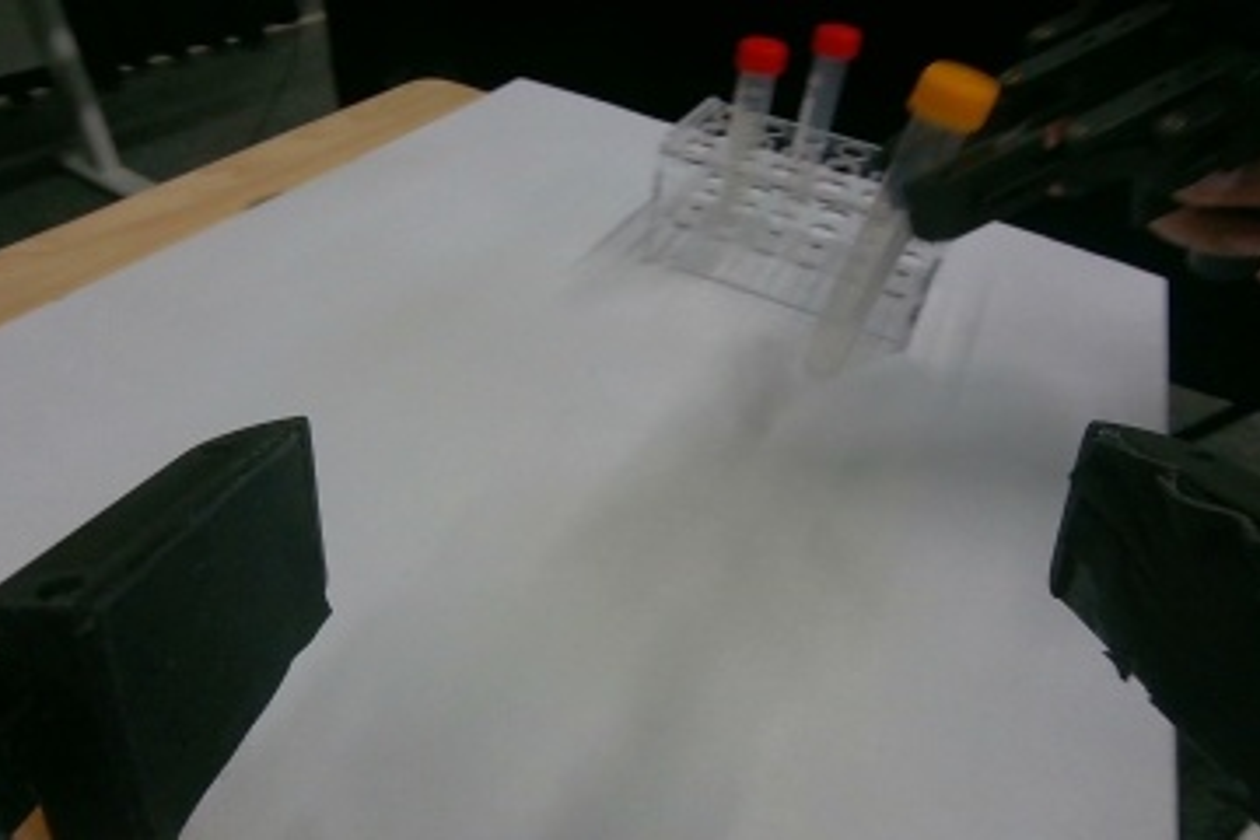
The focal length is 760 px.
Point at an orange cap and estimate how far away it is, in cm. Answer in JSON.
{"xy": [953, 96], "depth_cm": 20.9}
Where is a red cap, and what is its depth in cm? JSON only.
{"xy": [761, 50], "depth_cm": 35.6}
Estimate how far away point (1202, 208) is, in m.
0.25
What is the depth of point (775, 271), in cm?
42.7
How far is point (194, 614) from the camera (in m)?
0.07
